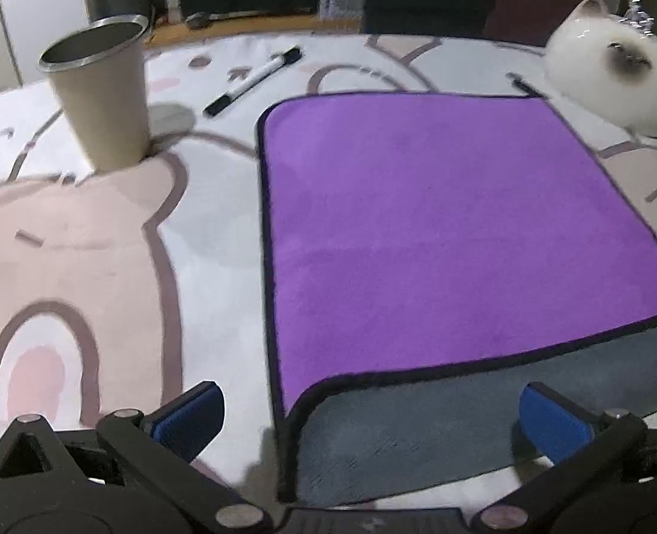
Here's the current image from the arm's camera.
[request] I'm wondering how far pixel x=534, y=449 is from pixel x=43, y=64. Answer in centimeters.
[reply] About 38.1 centimeters.
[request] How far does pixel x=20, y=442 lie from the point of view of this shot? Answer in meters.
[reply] About 0.078 meters.
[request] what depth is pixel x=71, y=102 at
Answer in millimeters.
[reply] About 259 millimeters.
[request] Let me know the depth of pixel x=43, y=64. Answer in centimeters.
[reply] About 24.5 centimeters.
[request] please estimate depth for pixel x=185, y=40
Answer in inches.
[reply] About 67.2 inches.
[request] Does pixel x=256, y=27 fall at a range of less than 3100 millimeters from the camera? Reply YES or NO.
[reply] YES.
